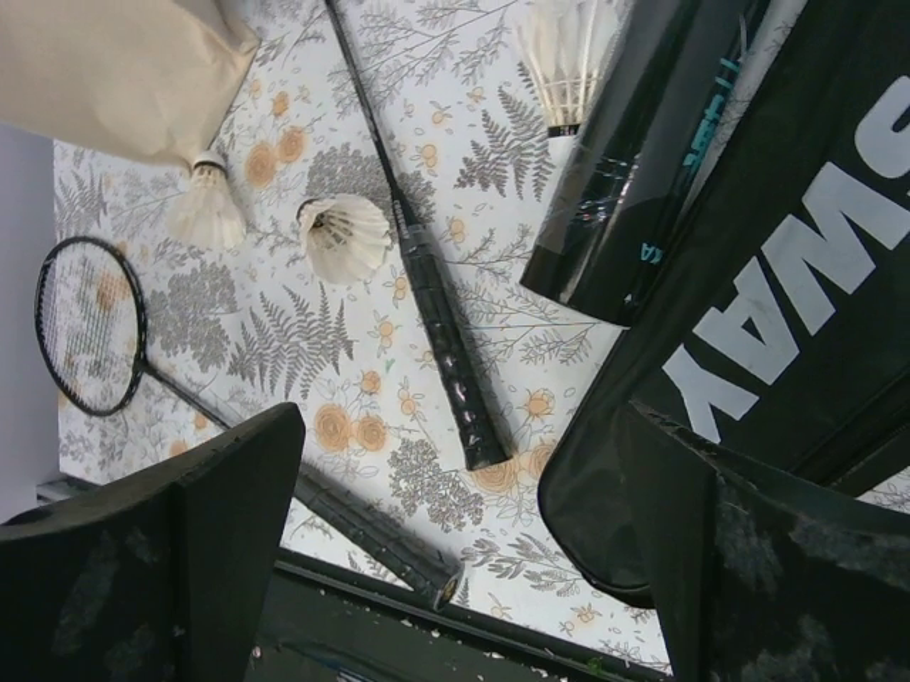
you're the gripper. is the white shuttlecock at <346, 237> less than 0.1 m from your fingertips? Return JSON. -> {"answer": false}
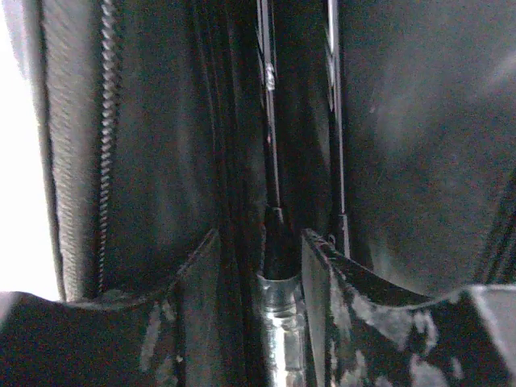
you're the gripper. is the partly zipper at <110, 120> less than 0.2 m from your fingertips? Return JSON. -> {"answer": true}
